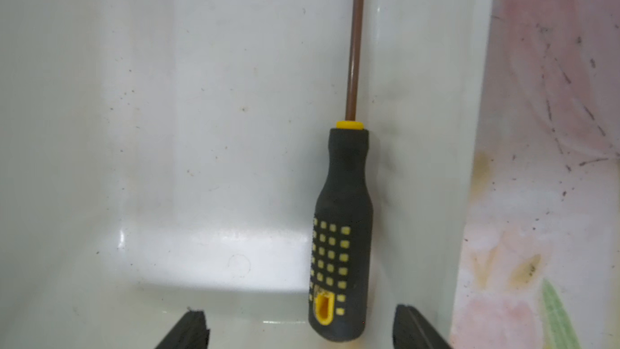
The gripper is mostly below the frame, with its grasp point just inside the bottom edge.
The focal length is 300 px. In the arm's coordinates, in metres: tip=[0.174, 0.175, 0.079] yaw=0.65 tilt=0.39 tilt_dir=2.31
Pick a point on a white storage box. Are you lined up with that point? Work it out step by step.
White storage box: at (10, 124)
Where the gripper would land: (303, 243)
Error right in the picture ≈ -0.101 m
Error up in the picture ≈ 0.058 m
Picture right, in the arm's axes = (cos(yaw), sin(yaw)) = (cos(0.65), sin(0.65)) = (0.796, 0.605)
Picture up, in the arm's axes = (-sin(yaw), cos(yaw)) = (-0.605, 0.796)
Move = error right × picture right + error up × picture up = -0.101 × (0.796, 0.605) + 0.058 × (-0.605, 0.796) = (-0.115, -0.015) m
Target = tip + move = (0.174, 0.175) + (-0.115, -0.015) = (0.059, 0.160) m
Length of the move = √((-0.115)² + (-0.015)²) = 0.116 m
Lined up (within 0.02 m)? 0.116 ≥ 0.02, so no
